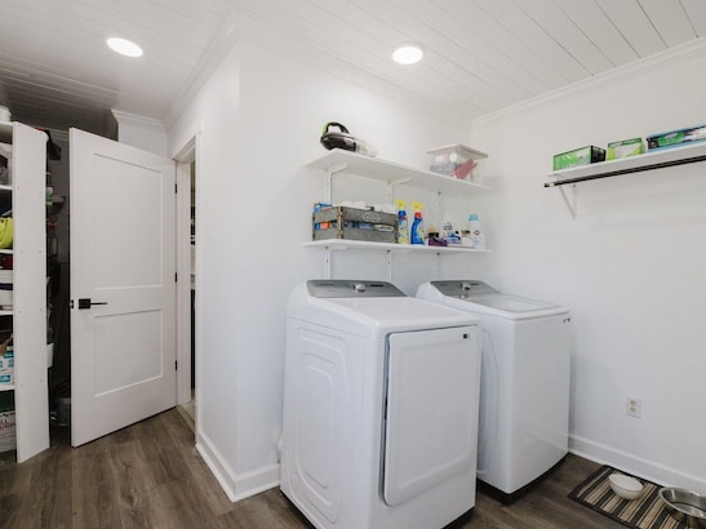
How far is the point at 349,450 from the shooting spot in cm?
138

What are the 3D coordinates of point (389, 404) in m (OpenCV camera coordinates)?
(0.13, 0.52, 1.34)

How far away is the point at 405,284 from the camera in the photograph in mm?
2530

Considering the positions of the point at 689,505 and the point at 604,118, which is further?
the point at 604,118

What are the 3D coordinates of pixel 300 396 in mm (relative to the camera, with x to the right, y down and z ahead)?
(-255, 632, 1687)

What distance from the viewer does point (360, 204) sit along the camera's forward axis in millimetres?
2003

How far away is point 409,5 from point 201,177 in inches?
58.2

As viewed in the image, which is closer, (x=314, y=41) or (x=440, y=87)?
(x=314, y=41)

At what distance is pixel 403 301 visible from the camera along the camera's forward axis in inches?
74.4

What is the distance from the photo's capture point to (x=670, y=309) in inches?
80.6

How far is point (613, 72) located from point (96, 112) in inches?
142

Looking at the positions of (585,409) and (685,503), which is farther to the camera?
(585,409)

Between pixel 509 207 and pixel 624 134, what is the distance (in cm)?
76

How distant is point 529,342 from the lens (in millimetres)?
1880

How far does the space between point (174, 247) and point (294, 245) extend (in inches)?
54.9

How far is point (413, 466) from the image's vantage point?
4.62ft

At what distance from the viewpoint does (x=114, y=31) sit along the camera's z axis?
71.2 inches

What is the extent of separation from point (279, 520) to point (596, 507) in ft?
5.11

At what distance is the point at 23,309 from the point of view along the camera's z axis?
6.68 ft

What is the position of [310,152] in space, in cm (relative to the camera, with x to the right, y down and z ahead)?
(-25, -63, 207)

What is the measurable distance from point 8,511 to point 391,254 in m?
2.38
